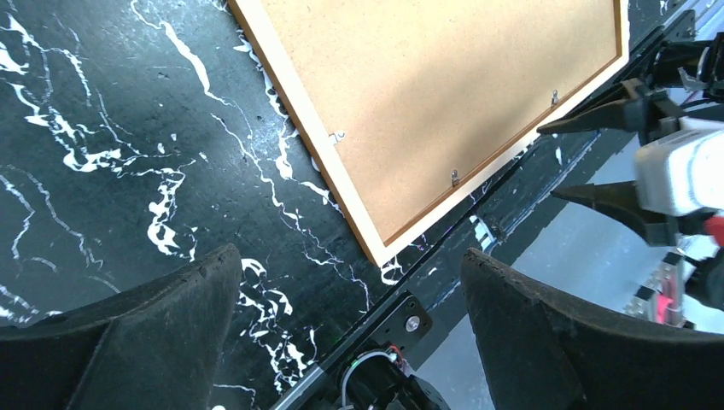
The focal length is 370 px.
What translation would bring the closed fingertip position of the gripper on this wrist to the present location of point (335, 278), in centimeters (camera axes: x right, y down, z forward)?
(-1.7, 5.2, 21.5)

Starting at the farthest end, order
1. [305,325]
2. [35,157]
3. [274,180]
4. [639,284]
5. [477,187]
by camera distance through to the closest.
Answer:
[639,284] > [477,187] > [305,325] > [274,180] > [35,157]

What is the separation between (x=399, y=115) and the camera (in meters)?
0.335

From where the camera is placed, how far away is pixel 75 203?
0.789 ft

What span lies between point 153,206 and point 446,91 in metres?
0.272

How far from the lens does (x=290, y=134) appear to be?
30.1 centimetres

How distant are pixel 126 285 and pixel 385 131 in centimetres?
24.1

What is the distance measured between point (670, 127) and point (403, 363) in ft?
1.127

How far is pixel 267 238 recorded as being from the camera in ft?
1.038

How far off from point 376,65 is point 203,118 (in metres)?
0.145

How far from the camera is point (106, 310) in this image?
0.267ft

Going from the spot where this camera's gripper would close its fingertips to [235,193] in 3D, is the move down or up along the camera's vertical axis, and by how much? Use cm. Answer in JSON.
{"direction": "up", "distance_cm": 3.0}

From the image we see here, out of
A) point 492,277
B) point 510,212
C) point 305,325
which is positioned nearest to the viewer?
point 492,277

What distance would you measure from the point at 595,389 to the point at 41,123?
293 millimetres

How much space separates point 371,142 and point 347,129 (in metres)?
0.028

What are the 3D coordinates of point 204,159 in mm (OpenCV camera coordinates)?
(-112, -37, 273)

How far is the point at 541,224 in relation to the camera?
20.27 inches

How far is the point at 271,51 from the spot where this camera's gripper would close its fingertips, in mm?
175

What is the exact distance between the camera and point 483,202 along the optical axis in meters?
0.449

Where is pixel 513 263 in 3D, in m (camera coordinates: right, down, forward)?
(0.219, 0.076, 0.509)

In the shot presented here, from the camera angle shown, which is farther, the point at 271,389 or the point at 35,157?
the point at 271,389

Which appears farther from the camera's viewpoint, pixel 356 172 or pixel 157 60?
pixel 356 172

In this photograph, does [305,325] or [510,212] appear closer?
[305,325]

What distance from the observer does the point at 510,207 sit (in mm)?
474

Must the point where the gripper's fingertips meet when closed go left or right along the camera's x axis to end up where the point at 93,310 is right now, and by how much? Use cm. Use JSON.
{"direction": "left", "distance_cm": 5.7}

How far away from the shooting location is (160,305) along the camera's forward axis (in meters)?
0.089

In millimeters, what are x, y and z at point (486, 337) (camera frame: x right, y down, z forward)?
(43, 43, 121)
